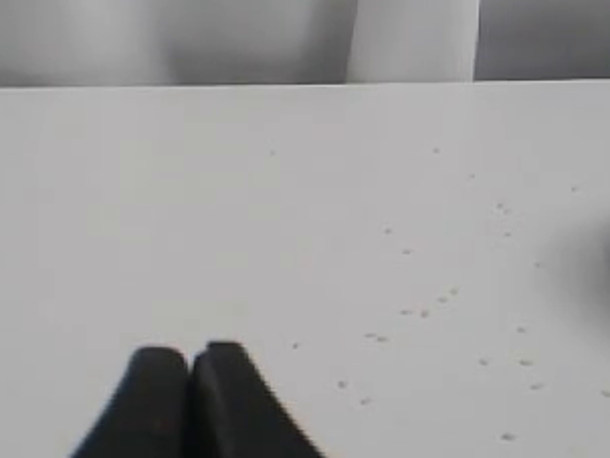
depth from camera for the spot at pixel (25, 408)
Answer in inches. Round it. 14 in
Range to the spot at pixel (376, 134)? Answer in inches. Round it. 24 in
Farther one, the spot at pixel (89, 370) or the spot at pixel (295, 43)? the spot at pixel (295, 43)
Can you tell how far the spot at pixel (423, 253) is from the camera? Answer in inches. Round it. 19 in
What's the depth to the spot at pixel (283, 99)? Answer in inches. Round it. 26 in
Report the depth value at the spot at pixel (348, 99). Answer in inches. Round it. 26 in
